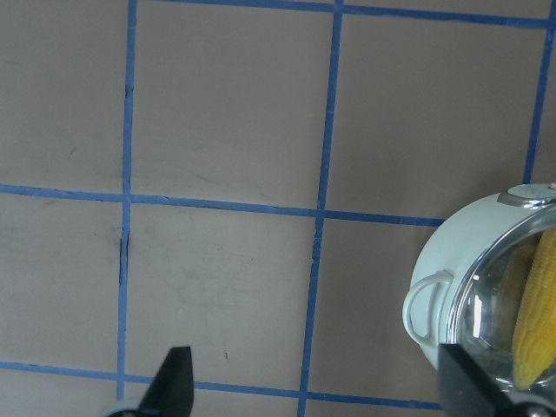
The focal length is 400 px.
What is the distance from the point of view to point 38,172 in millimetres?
499

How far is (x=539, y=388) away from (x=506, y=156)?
26.7cm

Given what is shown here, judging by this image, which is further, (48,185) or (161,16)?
(48,185)

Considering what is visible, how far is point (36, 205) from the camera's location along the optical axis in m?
0.504

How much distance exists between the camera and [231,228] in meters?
0.498

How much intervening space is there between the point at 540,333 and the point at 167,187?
0.442m

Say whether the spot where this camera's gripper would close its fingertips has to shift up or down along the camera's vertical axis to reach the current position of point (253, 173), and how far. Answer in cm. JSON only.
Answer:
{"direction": "up", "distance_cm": 10.0}

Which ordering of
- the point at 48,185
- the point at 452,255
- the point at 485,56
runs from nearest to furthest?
1. the point at 452,255
2. the point at 485,56
3. the point at 48,185

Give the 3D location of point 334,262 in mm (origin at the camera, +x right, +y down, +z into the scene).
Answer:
(66, 68, 499)

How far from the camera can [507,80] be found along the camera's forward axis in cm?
46.4

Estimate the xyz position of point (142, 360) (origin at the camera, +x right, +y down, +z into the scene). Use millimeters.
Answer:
(-182, 201, 525)

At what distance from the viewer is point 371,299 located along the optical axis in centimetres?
50.3

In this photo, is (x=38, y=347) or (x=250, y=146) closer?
(x=250, y=146)

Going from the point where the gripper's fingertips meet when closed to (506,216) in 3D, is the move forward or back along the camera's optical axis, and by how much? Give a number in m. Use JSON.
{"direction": "forward", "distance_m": 0.218}

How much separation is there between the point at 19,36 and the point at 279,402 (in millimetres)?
557

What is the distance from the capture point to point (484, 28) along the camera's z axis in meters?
0.458

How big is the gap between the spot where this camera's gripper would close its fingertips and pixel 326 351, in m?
0.378

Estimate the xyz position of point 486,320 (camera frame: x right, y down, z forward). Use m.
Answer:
(0.237, 0.131, 0.466)

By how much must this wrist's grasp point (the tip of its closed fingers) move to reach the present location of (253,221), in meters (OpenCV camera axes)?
(-0.047, -0.042, 0.336)

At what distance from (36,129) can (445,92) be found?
1.623ft

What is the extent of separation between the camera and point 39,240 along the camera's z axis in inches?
20.07

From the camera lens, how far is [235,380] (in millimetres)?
523

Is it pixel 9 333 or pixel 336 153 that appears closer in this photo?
pixel 336 153

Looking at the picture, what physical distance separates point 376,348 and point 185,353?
1.384 ft

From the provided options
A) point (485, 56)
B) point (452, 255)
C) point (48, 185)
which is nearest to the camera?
point (452, 255)

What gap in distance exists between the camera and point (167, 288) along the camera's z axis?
0.511m

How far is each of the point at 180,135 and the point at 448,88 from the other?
12.68 inches
